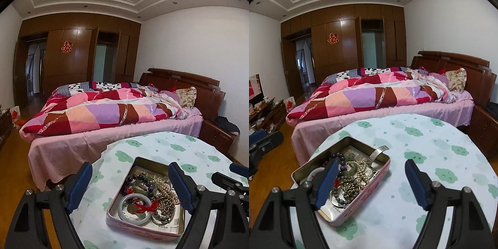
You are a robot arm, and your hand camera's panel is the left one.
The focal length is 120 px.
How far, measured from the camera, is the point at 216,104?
4.200 feet

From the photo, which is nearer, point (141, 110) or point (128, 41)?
point (141, 110)

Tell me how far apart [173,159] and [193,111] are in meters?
1.361

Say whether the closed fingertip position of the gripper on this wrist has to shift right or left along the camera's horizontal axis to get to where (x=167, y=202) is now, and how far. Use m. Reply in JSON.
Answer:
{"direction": "right", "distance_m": 0.092}

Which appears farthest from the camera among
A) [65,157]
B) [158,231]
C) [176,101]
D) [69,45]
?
[69,45]

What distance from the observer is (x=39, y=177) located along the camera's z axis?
625mm

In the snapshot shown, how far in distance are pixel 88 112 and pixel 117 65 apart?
272.5 centimetres

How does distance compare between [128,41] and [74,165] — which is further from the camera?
[128,41]

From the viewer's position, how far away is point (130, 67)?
10.938 feet

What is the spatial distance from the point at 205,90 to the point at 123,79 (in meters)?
2.463

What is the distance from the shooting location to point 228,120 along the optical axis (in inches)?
49.21

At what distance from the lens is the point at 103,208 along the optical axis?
0.208m

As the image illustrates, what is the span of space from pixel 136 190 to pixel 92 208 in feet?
0.368

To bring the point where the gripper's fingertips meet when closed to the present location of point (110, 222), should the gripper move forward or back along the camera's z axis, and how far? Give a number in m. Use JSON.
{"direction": "forward", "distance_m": 0.029}

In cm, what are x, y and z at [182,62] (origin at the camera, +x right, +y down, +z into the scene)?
(112.8, -126.5, 190.6)

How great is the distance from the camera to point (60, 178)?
28.36 inches

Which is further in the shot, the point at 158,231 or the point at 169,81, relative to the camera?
the point at 169,81

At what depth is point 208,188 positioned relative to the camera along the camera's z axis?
0.262 m

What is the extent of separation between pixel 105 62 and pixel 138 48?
1.200 metres

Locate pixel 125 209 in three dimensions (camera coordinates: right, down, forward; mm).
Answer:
(0, 182, 208)

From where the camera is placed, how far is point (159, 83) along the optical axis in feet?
7.545

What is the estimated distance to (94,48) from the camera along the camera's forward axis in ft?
7.993

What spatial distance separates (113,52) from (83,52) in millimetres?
895

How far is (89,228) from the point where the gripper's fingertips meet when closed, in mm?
185

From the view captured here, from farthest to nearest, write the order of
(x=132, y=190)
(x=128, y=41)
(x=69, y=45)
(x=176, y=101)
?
(x=128, y=41), (x=69, y=45), (x=176, y=101), (x=132, y=190)

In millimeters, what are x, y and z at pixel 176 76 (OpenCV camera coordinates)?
(991, -940, 1969)

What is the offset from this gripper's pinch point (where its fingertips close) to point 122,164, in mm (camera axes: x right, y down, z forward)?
(-13, 78, 218)
